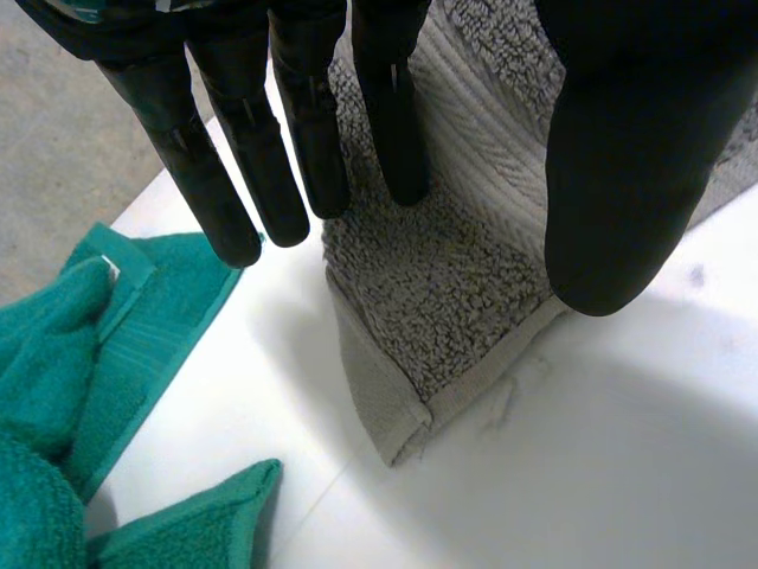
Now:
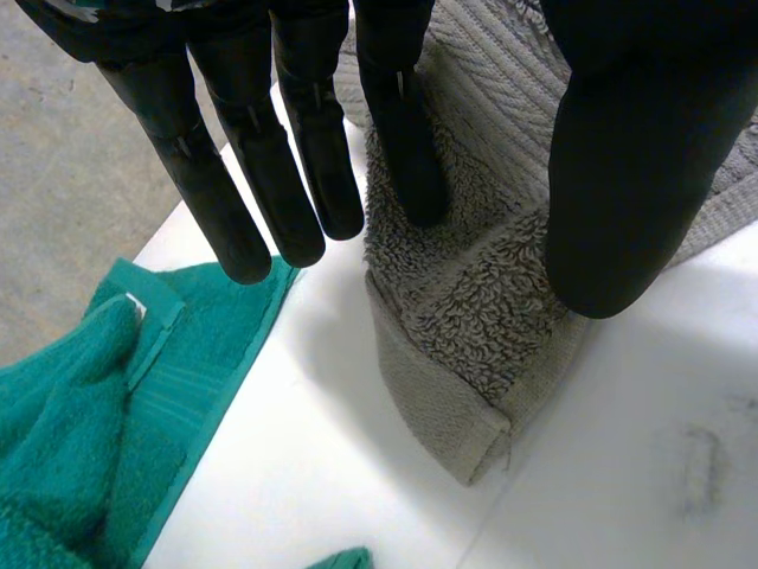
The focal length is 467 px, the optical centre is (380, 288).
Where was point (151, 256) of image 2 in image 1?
[127, 223]
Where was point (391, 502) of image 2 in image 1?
[302, 429]
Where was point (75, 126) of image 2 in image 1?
[60, 90]
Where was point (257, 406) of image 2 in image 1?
[210, 357]
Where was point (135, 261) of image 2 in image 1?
[112, 226]
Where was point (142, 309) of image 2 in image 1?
[116, 271]
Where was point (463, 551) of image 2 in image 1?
[346, 462]
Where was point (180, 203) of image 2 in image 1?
[159, 175]
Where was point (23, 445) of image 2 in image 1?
out of view
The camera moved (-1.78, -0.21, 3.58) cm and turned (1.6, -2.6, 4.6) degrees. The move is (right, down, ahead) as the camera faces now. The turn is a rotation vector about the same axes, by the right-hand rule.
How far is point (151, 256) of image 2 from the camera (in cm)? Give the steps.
In image 1: (127, 223)
Lens distortion: small
Corrected for the turn = (127, 223) rotated by (-1.6, 2.6, -4.6) degrees = (151, 257)
Parallax in y = 257 - 256 = 1 px, too small to triangulate
Depth: about 49.0 cm
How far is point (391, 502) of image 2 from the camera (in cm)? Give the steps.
In image 1: (302, 429)
Lens distortion: small
Corrected for the turn = (302, 429) rotated by (-1.6, 2.6, -4.6) degrees = (335, 447)
Parallax in x = 335 - 391 = -56 px
Pixels from centre = 335 - 380 = -45 px
Depth = (focal length * move right - pixels from centre * move ahead) / parallax = (467 * (-1.78) - (-45) * 3.58) / (-56) = (-831.26 - (-161.1)) / (-56) = -670.16 / (-56) = 12.0 cm
